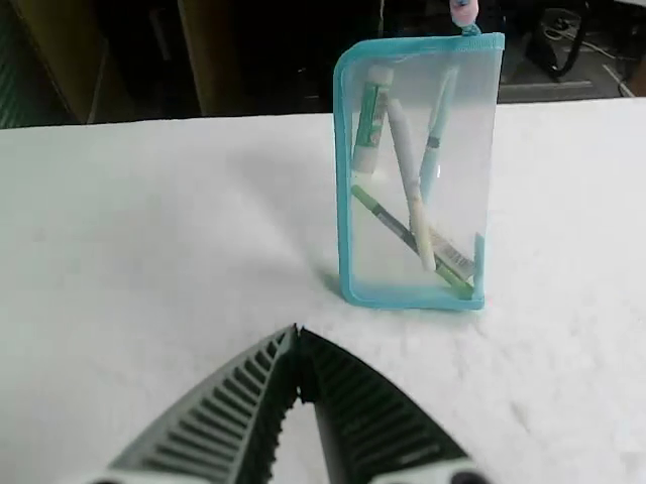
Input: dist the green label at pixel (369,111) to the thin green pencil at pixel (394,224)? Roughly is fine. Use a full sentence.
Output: A straight line from the green label at pixel (369,111) to the thin green pencil at pixel (394,224) would be 90 millimeters long.
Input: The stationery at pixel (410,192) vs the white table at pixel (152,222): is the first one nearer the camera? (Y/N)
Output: Y.
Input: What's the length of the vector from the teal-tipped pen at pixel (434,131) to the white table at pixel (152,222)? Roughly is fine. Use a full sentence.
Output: Measured point to point, the teal-tipped pen at pixel (434,131) and the white table at pixel (152,222) are 284 millimeters apart.
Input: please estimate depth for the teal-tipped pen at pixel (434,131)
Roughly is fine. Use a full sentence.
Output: The camera sees the teal-tipped pen at pixel (434,131) at a depth of 319 millimeters.
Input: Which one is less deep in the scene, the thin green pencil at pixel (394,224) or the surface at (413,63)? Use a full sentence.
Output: The nearer to the camera, of the thin green pencil at pixel (394,224) and the surface at (413,63), is the surface at (413,63).
